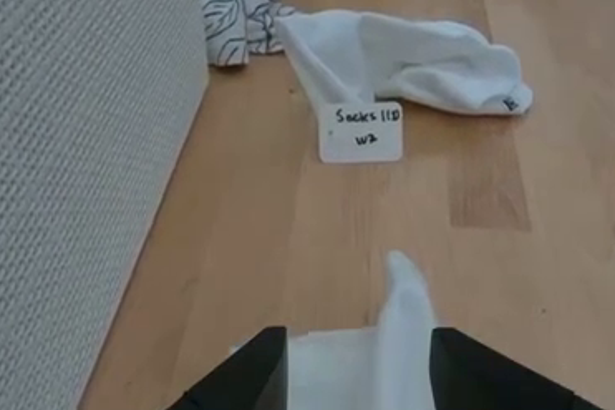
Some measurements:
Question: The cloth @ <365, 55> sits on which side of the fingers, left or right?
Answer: Right

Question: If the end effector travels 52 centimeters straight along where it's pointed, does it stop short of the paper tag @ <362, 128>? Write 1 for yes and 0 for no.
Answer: 0

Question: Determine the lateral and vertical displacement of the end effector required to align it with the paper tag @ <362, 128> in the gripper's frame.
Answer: Right by 0.7 inches, up by 0.8 inches

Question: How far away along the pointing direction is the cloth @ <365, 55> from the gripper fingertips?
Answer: 9.8 inches

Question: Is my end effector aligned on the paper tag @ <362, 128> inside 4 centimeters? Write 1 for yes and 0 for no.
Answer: 1

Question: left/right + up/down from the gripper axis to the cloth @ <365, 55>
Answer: Right by 0.8 inches, up by 2.4 inches

